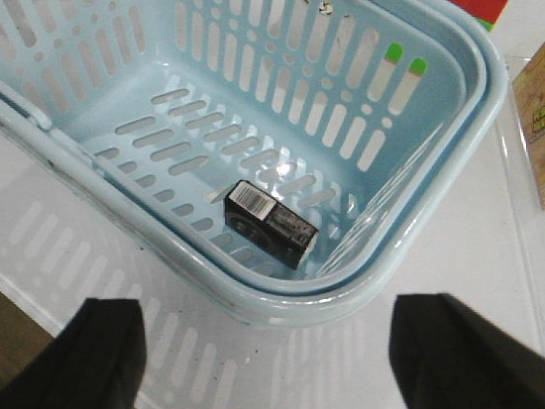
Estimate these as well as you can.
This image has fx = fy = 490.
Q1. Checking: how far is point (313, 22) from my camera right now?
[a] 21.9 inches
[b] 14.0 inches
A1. b

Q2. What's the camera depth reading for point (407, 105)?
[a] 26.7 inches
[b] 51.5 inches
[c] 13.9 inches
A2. c

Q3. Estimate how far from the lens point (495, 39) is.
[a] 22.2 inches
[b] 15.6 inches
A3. a

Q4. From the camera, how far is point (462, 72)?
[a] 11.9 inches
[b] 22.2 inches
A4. a

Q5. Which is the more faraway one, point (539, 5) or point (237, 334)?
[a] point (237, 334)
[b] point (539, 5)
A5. b

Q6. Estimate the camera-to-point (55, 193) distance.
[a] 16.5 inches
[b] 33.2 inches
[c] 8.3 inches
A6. a

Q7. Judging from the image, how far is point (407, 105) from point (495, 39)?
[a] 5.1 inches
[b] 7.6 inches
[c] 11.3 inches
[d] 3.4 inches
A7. c

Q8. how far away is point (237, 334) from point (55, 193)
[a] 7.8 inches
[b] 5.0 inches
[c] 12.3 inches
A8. a

